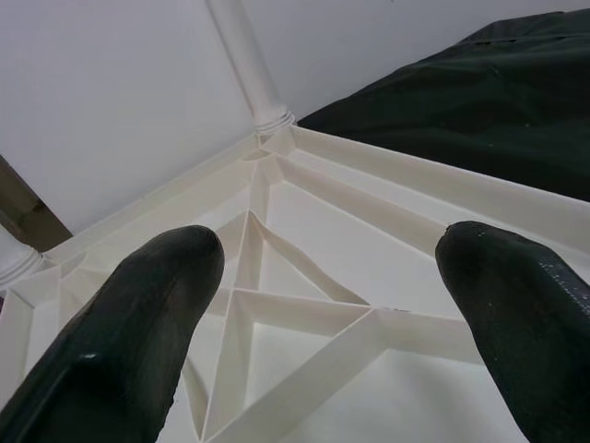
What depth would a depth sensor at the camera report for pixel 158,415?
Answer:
Approx. 0.069 m.
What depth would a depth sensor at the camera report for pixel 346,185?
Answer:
Approx. 0.327 m.
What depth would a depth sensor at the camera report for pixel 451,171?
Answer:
Approx. 0.277 m.
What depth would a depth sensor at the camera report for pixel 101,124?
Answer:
Approx. 0.410 m.
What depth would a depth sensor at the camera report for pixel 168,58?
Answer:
Approx. 0.415 m.
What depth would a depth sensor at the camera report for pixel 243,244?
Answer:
Approx. 0.288 m.
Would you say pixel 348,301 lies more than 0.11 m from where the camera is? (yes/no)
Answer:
Yes.
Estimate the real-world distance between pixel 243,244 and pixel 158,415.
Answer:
Approx. 0.221 m.
